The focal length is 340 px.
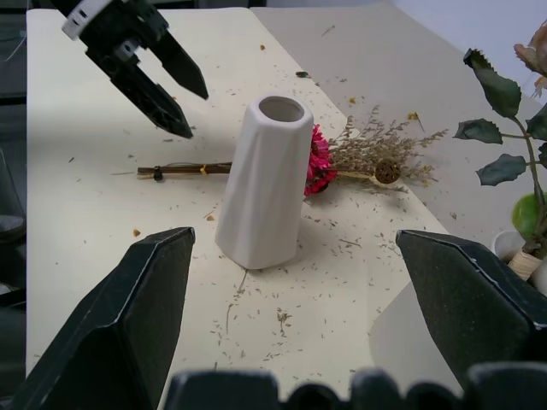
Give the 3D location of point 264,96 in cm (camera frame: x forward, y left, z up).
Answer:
(22.6, 0.4, 7.3)

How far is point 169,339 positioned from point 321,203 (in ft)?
1.011

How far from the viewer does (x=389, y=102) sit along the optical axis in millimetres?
533

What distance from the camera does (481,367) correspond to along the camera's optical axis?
0.220 ft

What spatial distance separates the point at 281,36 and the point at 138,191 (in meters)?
0.440

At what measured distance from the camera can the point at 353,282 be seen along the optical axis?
1.040 ft

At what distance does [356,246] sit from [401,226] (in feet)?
0.213

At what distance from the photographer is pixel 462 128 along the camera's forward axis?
8.14 inches

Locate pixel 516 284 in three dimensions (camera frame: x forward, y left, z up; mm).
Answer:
(65, -47, -15)

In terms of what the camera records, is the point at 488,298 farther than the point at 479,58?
No

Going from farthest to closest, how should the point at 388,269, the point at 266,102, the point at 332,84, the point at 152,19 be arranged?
the point at 332,84 → the point at 388,269 → the point at 152,19 → the point at 266,102

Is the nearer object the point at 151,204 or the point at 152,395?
the point at 152,395

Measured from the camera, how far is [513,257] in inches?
7.63

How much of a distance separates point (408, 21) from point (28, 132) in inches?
31.34

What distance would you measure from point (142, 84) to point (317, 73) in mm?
337

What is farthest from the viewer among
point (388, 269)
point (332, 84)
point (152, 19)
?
point (332, 84)

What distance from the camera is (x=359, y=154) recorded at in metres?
0.391

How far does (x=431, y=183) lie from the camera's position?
0.424 m

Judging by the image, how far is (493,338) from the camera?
6.4 centimetres

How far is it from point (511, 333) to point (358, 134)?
425mm

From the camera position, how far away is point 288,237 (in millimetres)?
284

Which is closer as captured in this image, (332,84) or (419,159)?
(419,159)

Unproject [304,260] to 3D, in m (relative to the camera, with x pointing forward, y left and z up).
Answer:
(0.324, -0.032, -0.052)
